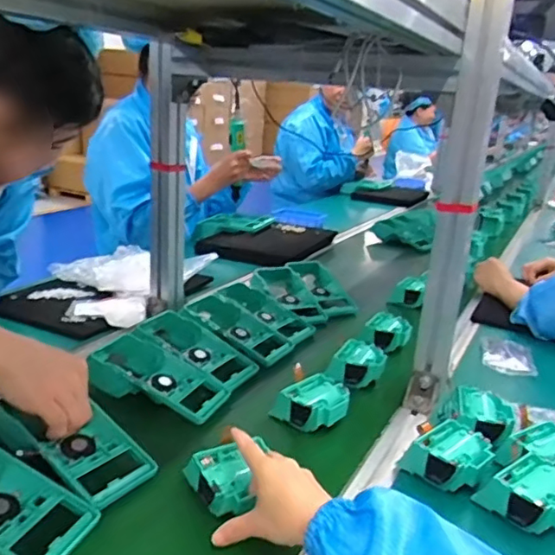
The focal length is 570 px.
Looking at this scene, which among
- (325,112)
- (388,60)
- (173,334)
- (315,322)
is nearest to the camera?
(388,60)

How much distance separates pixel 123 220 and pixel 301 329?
653 millimetres

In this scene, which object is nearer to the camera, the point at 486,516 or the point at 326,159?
the point at 486,516

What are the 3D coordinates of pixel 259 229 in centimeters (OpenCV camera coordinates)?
(-4.6, -12.4, 146.7)

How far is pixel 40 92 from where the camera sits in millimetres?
700

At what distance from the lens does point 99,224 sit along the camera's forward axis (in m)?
1.463

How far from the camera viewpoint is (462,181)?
0.663 meters

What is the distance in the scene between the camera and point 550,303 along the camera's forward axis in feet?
3.053

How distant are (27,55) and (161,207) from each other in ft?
0.939

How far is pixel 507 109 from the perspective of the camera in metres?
2.299

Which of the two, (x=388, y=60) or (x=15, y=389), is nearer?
(x=15, y=389)

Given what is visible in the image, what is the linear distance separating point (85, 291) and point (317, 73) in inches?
22.27

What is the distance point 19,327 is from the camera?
0.856 m

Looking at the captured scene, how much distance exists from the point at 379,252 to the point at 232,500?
117.5cm

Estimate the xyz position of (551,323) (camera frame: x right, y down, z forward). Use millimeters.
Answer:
(455, 77, 942)

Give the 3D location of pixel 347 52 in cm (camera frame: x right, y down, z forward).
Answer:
(8.5, -27.4, 69.0)

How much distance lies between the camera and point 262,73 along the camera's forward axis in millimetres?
767

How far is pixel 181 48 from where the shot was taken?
0.801 meters

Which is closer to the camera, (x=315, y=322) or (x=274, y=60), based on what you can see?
(x=274, y=60)

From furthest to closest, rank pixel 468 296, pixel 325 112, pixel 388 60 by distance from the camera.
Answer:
pixel 325 112
pixel 468 296
pixel 388 60

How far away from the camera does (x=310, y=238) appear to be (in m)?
1.559

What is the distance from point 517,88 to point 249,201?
1400 millimetres

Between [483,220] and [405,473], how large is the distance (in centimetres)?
127.7
